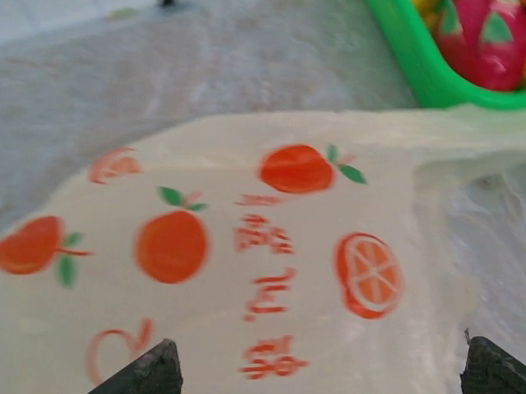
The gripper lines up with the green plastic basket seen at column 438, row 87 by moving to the right.
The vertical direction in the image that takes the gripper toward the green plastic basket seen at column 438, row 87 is up.
